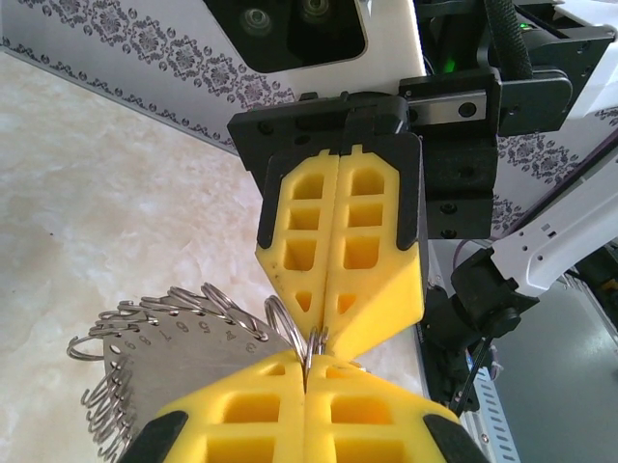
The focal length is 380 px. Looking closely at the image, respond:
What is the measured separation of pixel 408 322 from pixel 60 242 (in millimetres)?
376

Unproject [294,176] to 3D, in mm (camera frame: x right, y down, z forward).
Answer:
(-3, -20, 128)

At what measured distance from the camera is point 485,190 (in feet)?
0.490

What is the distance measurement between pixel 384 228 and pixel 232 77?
596 millimetres

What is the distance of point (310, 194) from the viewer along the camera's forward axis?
13.0 centimetres

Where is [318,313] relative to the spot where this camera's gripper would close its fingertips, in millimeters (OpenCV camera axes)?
(4, -12, 12)

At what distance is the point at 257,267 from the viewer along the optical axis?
1.549 ft

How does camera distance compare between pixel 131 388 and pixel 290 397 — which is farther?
pixel 131 388

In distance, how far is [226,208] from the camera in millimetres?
520

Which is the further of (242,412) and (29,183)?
(29,183)

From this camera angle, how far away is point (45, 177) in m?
0.420

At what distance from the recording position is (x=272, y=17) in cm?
11.5

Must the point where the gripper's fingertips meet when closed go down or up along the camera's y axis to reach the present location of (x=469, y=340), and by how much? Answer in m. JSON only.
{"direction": "down", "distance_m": 0.101}

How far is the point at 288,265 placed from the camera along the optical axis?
11.8 cm

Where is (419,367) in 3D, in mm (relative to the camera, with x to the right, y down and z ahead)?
(149, 168, 480)

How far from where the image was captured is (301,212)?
12.2cm

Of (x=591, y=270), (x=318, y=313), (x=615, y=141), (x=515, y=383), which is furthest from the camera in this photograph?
(x=591, y=270)

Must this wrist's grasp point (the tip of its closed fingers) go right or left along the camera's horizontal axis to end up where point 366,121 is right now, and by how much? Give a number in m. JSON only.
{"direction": "right", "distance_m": 0.021}

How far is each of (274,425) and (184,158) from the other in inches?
21.18

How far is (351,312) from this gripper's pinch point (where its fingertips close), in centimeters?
2.0

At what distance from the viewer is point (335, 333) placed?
4.00 inches

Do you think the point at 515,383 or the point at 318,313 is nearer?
the point at 318,313

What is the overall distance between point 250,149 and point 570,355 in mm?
750

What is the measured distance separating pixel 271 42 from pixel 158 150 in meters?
0.462

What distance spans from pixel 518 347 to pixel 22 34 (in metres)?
0.938

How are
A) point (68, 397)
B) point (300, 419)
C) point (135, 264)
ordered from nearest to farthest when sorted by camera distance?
point (300, 419), point (68, 397), point (135, 264)

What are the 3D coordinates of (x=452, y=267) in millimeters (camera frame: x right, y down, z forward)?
(270, 60, 684)
